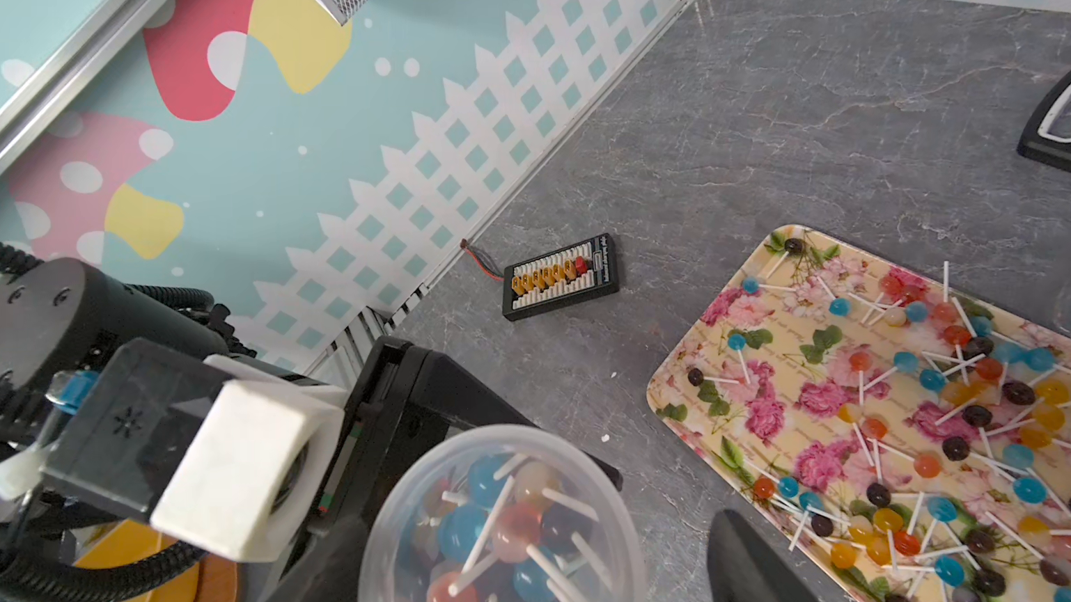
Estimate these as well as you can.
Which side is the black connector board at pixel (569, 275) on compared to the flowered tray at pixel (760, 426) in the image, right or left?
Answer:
left
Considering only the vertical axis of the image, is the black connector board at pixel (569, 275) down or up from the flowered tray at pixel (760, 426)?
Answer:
up
